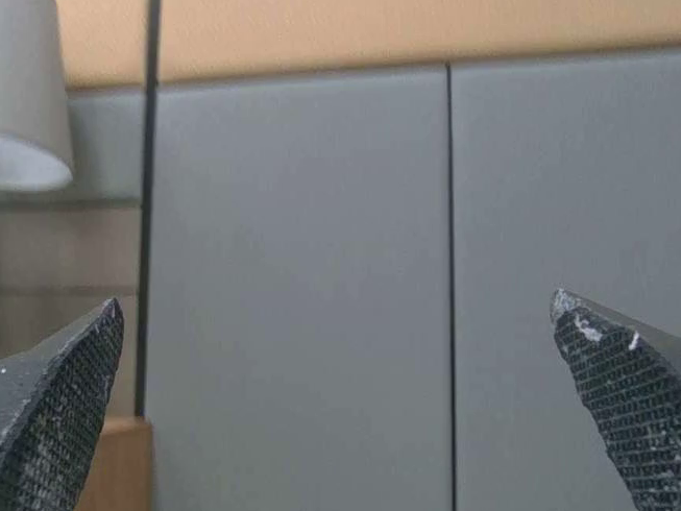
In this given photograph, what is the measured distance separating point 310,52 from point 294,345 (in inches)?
15.01

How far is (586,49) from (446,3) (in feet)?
0.729

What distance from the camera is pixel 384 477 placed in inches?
31.85

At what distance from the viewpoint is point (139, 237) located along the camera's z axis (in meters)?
0.879

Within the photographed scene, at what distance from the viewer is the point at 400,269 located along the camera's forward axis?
0.838m

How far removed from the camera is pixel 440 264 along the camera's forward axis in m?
0.831

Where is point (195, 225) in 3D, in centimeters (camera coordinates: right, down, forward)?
(-25.6, -3.9, 87.9)

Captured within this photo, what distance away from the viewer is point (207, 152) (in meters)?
0.893

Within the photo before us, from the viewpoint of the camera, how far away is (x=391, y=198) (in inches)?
33.52

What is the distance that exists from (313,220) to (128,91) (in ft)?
1.303

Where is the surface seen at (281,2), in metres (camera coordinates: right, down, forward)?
(-0.108, -0.335, 0.916)

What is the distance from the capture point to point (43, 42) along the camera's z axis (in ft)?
2.581

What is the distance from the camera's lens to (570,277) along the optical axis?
0.791m

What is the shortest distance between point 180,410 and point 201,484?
10.1cm

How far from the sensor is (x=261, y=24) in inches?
36.01

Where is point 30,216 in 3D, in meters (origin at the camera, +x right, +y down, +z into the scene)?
(-0.577, -0.056, 0.897)

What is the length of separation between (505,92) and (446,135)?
0.101m

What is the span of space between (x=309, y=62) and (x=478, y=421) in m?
0.528
